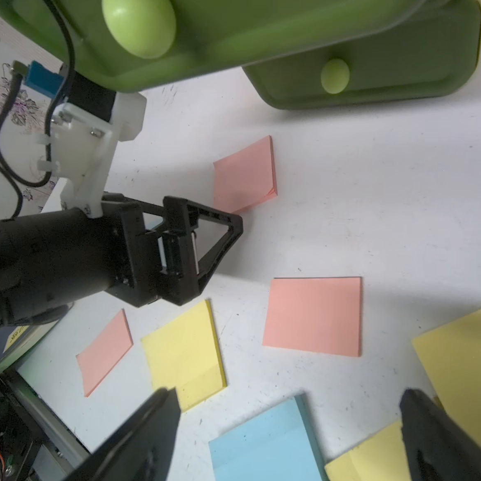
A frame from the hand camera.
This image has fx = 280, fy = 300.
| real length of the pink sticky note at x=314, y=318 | 7.5 cm |
